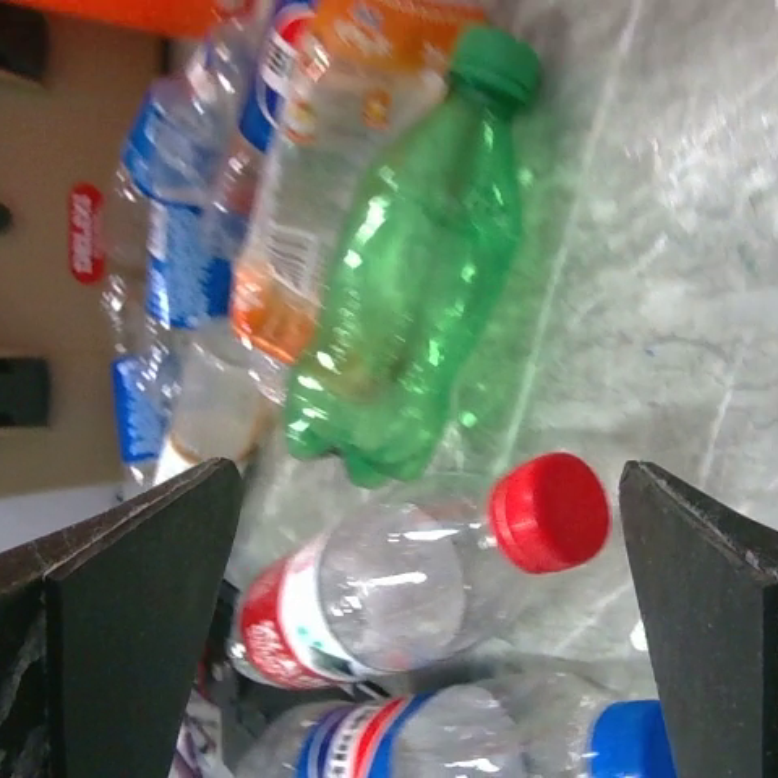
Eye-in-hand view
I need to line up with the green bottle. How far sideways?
Close to 0.6 centimetres to the left.
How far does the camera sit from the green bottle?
The green bottle sits about 23.0 centimetres away.
